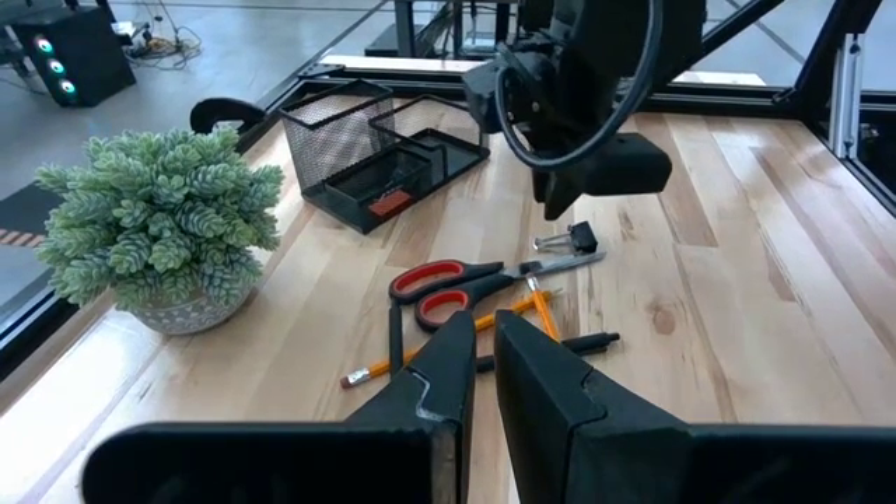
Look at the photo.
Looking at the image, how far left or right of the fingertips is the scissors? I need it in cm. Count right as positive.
-1.6
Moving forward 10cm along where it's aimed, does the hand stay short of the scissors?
Yes.
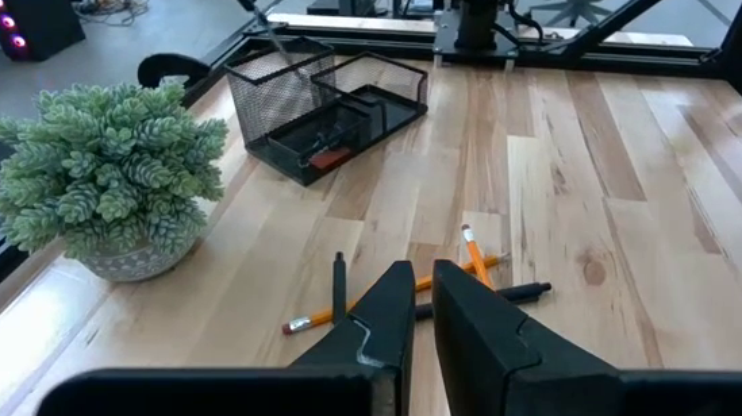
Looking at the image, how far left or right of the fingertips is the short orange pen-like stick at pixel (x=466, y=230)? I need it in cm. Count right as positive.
+5.6
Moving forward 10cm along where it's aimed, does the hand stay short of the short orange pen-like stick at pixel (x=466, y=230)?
Yes.
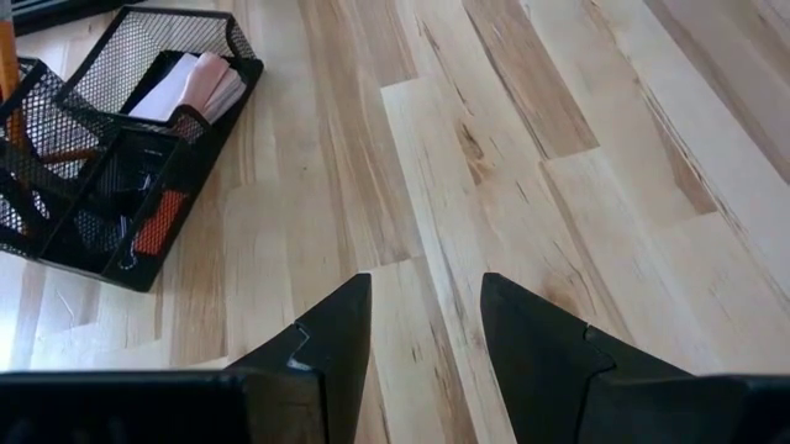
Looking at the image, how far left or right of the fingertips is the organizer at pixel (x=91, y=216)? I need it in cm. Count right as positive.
-22.3
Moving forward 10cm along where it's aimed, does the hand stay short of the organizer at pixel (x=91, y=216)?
Yes.
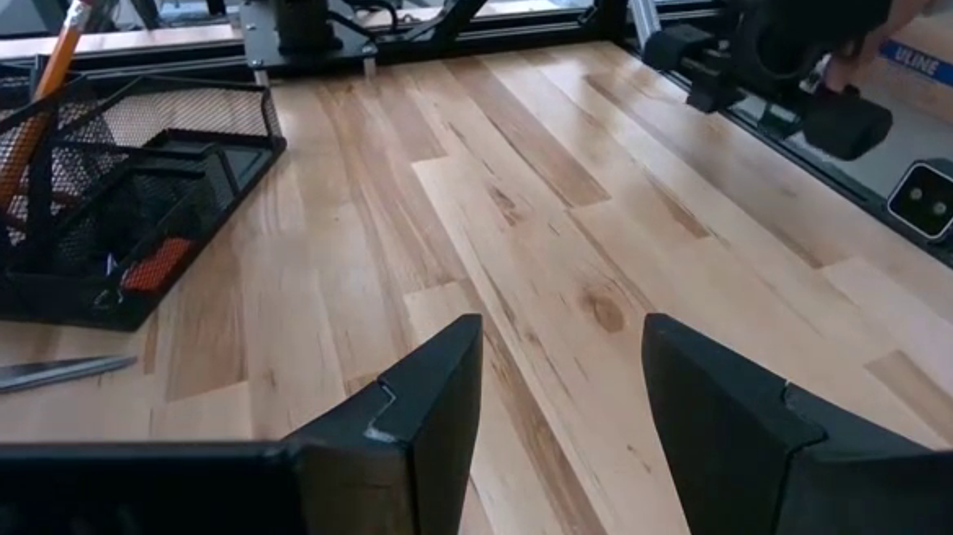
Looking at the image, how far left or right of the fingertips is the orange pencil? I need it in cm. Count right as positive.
-25.6
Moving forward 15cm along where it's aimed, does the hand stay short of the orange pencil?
Yes.
